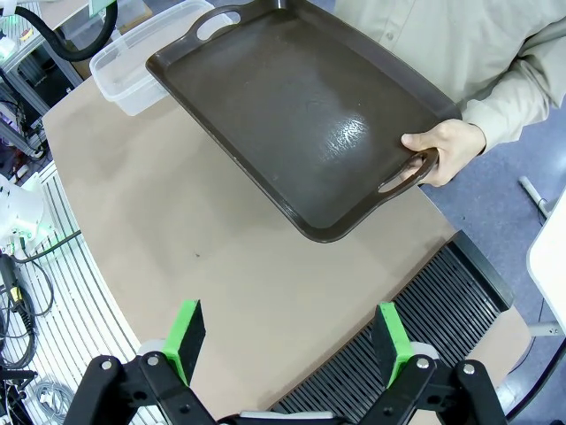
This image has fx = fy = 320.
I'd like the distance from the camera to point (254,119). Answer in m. 0.408
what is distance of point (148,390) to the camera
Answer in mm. 88
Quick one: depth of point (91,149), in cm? 64.2
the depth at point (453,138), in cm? 36.1
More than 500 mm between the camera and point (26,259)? yes
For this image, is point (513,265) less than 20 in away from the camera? no
